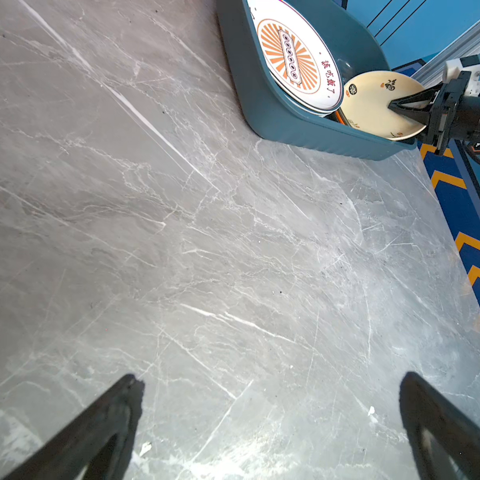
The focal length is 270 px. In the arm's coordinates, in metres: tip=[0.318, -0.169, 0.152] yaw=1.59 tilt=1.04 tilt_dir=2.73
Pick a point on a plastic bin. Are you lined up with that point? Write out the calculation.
Plastic bin: pixel (277, 119)
Going straight down, the gripper lands at: (156, 381)
Gap right in the image ~ 0.075 m
Gap up in the image ~ 0.244 m
Image right, in the arm's axes = (cos(yaw), sin(yaw)) = (cos(1.59), sin(1.59)) = (-0.019, 1.000)
Image up, in the arm's axes = (-sin(yaw), cos(yaw)) = (-1.000, -0.019)
Move = gap right * image right + gap up * image up = 0.075 * (-0.019, 1.000) + 0.244 * (-1.000, -0.019) = (-0.245, 0.070) m
Target = tip + move = (0.318, -0.169) + (-0.245, 0.070) = (0.073, -0.099) m
Distance to move = sqrt((-0.245)**2 + 0.070**2) = 0.255 m
Lined up (within 0.02 m)? 0.255 >= 0.02, so no
